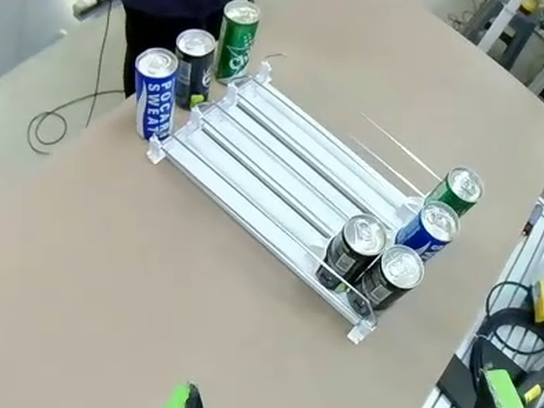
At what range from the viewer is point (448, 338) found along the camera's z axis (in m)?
0.64

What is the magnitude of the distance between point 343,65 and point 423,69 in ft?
0.55

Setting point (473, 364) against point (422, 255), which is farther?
point (473, 364)

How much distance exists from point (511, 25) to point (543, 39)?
56.0 cm

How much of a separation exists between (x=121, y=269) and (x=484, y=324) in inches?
24.54

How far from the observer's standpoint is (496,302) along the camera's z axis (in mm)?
856

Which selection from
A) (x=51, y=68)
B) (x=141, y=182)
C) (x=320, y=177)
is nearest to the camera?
(x=141, y=182)

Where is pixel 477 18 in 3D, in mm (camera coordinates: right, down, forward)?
(1023, -965, 2282)

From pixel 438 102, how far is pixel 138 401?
27.59 inches

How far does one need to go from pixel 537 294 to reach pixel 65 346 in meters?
0.80

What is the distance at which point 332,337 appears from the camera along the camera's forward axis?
609 millimetres

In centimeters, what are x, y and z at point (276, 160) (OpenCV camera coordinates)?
(0.6, -6.2, 71.2)

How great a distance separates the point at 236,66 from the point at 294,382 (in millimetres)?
460

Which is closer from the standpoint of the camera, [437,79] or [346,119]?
[346,119]

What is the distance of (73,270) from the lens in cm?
58.1

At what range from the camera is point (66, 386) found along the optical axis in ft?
1.68

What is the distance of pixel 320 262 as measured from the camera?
24.63 inches

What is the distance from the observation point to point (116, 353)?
0.54 metres

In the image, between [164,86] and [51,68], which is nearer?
[164,86]

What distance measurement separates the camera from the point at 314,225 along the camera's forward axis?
2.211 feet

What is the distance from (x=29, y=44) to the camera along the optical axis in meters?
1.88

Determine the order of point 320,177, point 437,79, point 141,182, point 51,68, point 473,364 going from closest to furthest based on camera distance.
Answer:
point 141,182, point 320,177, point 473,364, point 437,79, point 51,68

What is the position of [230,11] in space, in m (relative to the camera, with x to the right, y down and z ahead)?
(-0.060, -0.270, 0.667)
